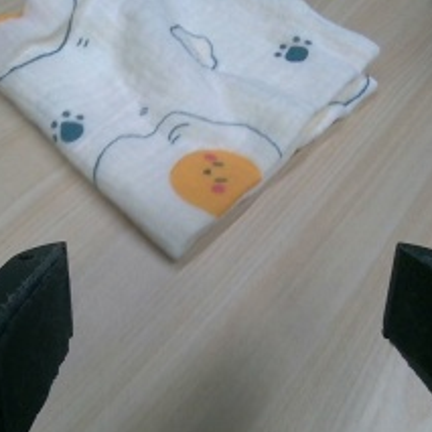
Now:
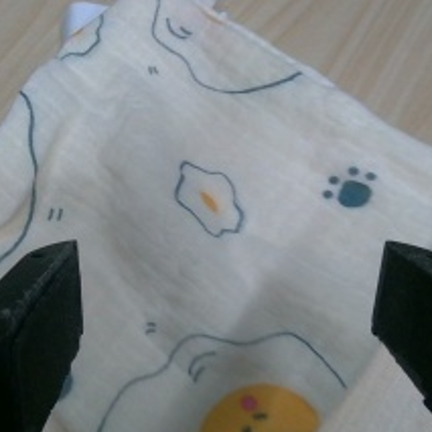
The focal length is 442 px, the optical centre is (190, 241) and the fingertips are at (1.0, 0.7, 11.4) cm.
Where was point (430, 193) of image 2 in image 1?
[350, 56]
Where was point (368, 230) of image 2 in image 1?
[305, 73]
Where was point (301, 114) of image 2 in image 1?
[262, 7]
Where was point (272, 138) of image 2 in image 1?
[241, 20]
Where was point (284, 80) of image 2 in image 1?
out of view
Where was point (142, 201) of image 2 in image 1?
[147, 32]
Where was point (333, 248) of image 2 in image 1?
[280, 82]
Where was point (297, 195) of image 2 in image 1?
[256, 53]
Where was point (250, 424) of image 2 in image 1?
[210, 168]
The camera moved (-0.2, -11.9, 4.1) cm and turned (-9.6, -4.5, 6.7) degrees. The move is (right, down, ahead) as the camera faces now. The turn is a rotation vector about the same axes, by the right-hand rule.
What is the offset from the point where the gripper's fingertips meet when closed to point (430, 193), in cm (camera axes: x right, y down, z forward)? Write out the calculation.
In image 1: (350, 56)
Lens distortion: small
Without the rotation = (350, 56) rotated by (9.6, 4.5, -6.7) degrees = (378, -69)
Parallax in y = -69 - 193 = -262 px
Pixels from centre = -69 - 241 = -310 px
Depth = (focal length × move down - pixels from centre × move ahead) / parallax = (442 × (-11.9) - (-310) × 4.1) / (-262) = (-5259.8 - (-1271)) / (-262) = -3988.8 / (-262) = 15.2 cm
Right of the camera = (x - centre x) × depth / focal length = (430 - 190) × 15.2 / 442 = 8.3 cm
Down from the camera = (y - centre y) × depth / focal length = (193 - 241) × 15.2 / 442 = -1.7 cm
From the fingertips = (right, down, depth) - fingertips = (8.3, -1.7, 15.2) - (1.0, 0.7, 11.4) = (7.3, -2.4, 3.8) cm
Between the fingers? no
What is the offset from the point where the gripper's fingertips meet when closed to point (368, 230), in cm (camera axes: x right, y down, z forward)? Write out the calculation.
In image 1: (305, 73)
Lens distortion: small
Without the rotation = (305, 73) rotated by (9.6, 4.5, -6.7) degrees = (327, -40)
Parallax in y = -40 - 230 = -270 px
Pixels from centre = -40 - 241 = -281 px
Depth = (focal length × move down - pixels from centre × move ahead) / parallax = (442 × (-11.9) - (-281) × 4.1) / (-270) = (-5259.8 - (-1152.1)) / (-270) = -4107.7 / (-270) = 15.2 cm
Right of the camera = (x - centre x) × depth / focal length = (368 - 190) × 15.2 / 442 = 6.1 cm
Down from the camera = (y - centre y) × depth / focal length = (230 - 241) × 15.2 / 442 = -0.4 cm
From the fingertips = (right, down, depth) - fingertips = (6.1, -0.4, 15.2) - (1.0, 0.7, 11.4) = (5.1, -1.1, 3.8) cm
Between the fingers? no
